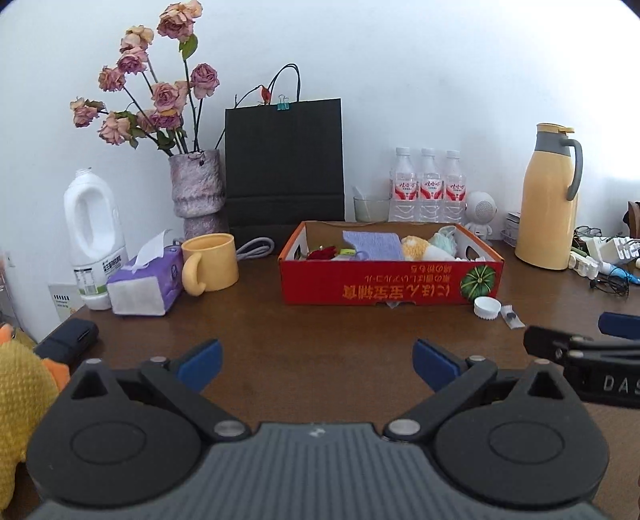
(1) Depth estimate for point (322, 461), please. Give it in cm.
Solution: 4.9
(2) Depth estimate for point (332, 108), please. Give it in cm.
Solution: 53.6
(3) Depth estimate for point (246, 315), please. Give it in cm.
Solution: 41.2
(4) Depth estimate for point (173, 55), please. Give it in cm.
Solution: 59.0
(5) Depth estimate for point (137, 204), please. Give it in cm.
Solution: 75.1
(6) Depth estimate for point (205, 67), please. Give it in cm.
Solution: 46.6
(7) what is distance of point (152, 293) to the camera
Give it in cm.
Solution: 39.0
